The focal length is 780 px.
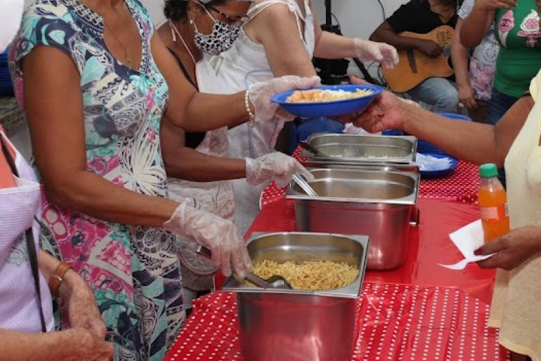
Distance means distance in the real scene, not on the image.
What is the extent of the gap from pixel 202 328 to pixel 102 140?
1.56 ft

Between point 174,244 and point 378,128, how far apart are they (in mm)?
735

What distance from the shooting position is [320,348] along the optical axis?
1480 millimetres

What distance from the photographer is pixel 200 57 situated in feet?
8.66

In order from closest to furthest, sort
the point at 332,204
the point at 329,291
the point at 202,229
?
the point at 329,291 < the point at 202,229 < the point at 332,204

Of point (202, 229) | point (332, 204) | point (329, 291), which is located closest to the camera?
point (329, 291)

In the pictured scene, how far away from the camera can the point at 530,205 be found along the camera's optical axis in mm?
1613

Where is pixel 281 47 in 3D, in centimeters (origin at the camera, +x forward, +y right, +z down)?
(279, 4, -48)

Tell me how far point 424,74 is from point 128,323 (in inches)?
148

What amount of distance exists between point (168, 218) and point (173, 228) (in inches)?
1.3

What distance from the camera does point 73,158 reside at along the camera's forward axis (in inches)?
64.9

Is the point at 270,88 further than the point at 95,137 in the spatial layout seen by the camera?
Yes

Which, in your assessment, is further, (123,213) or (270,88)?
(270,88)

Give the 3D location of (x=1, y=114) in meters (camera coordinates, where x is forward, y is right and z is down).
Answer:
(2.43, -0.83, -0.20)

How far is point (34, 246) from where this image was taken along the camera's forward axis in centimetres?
139

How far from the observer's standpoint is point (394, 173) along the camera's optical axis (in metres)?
2.30

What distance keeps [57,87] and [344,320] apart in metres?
0.74

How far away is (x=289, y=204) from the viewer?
2.46 meters

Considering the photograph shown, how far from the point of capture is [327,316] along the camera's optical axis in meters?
1.45

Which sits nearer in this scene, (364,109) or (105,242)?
(105,242)

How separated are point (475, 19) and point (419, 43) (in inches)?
59.8

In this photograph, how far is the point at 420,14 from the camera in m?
5.22

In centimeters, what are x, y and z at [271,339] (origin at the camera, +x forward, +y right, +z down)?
(148, 0, 30)
